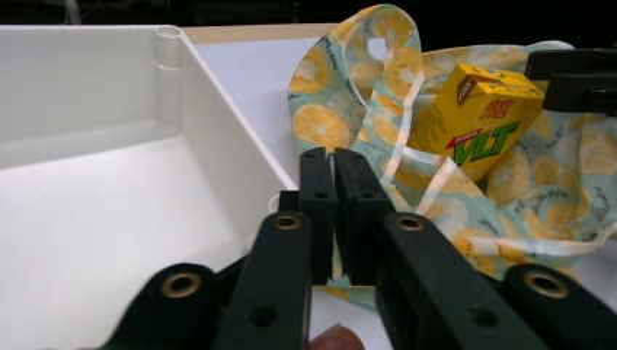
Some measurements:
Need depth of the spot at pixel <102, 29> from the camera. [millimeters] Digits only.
205

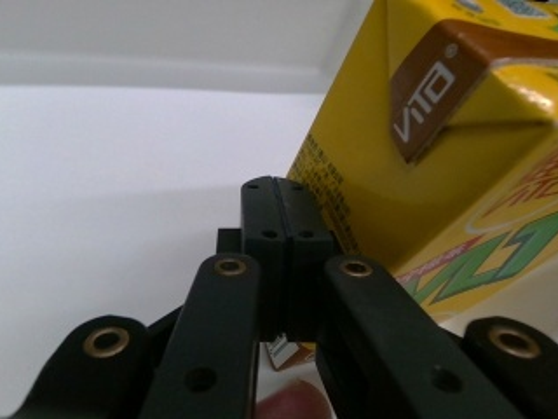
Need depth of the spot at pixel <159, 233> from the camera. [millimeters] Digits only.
150

